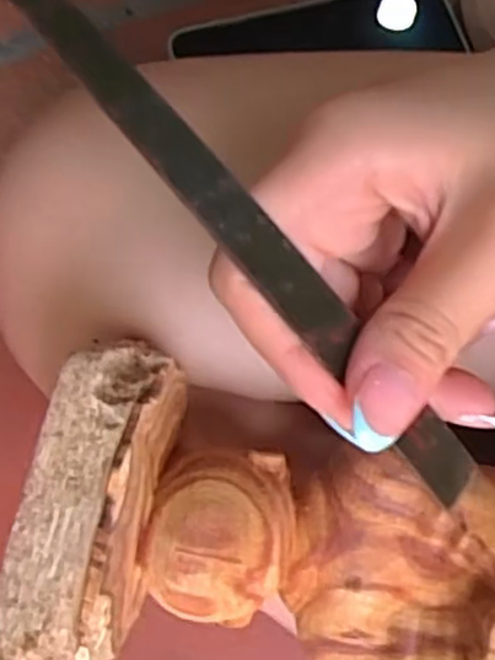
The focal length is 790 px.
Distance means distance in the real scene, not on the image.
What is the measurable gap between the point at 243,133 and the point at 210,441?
98mm

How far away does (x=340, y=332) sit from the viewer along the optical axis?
0.185 m

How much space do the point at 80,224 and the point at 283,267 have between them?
0.296 ft

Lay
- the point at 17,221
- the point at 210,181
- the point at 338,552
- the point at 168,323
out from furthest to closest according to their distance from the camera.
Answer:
the point at 17,221
the point at 168,323
the point at 338,552
the point at 210,181

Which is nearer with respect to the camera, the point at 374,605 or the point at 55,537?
the point at 55,537

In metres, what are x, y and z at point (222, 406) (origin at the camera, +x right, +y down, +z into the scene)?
(-0.008, 0.024, 0.258)

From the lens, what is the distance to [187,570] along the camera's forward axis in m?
0.193

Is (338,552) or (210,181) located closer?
(210,181)

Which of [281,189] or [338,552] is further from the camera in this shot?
[338,552]

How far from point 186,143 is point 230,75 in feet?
0.357

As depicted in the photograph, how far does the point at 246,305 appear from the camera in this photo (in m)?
0.182

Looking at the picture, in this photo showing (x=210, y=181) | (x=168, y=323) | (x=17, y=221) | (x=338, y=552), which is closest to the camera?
(x=210, y=181)

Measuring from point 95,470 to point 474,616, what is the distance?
0.325ft

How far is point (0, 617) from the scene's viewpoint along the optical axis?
181 millimetres

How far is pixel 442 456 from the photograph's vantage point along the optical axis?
0.194 metres

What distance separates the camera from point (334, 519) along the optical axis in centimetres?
20.8

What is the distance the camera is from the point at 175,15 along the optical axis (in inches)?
17.23

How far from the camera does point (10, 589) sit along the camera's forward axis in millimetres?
182

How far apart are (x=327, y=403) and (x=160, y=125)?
0.240 feet

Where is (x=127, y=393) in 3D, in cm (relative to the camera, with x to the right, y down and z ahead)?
(-3.0, 1.6, 20.0)

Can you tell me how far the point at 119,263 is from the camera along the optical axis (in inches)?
9.49

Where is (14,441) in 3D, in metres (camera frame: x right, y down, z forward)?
(-0.108, 0.051, 0.370)

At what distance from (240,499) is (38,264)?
0.110 meters
